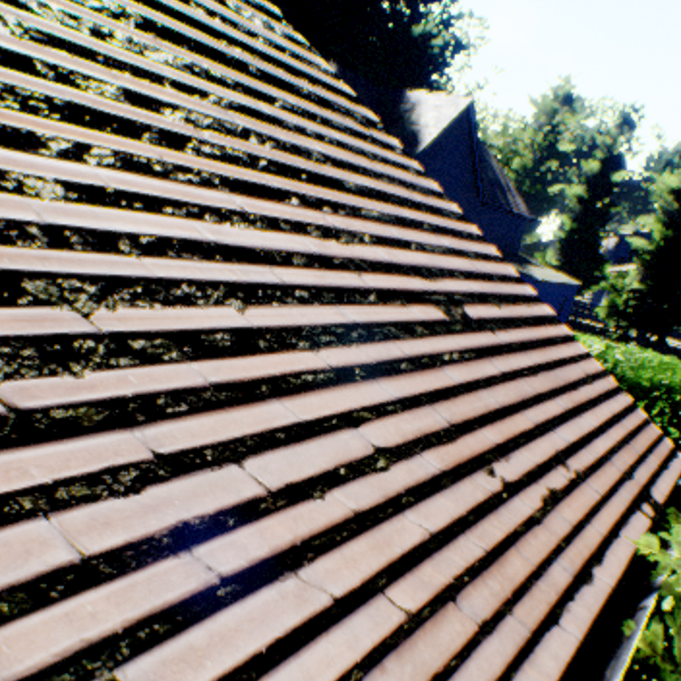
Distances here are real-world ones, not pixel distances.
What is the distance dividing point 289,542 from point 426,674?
658 millimetres

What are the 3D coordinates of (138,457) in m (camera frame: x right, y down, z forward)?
(-0.55, 0.32, 1.62)

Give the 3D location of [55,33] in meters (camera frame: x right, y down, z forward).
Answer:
(-1.11, -1.16, 2.53)

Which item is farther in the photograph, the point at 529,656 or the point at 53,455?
the point at 529,656

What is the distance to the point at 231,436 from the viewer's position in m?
1.92

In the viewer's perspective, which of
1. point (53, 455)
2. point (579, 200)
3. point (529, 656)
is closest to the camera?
point (53, 455)

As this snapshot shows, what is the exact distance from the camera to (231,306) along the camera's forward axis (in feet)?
7.64

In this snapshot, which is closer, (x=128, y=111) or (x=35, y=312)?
(x=35, y=312)

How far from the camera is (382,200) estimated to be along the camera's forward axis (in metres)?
4.14

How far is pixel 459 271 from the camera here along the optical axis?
4.46 meters

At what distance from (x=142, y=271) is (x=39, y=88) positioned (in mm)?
778

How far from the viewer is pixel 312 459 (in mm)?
2147

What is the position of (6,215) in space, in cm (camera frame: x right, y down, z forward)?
(-97, -35, 180)

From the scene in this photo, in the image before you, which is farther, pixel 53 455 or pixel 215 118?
pixel 215 118

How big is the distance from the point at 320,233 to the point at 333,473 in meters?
1.44

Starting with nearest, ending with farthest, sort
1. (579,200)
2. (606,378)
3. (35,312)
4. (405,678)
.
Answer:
(35,312)
(405,678)
(606,378)
(579,200)

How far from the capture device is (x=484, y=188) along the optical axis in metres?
42.2

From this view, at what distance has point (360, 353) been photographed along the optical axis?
9.29 ft

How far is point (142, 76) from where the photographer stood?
2.83 metres

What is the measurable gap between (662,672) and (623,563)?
0.62 meters

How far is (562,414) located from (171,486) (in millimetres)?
3368

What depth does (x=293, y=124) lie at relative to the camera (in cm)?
377

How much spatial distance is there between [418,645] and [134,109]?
2.33 m
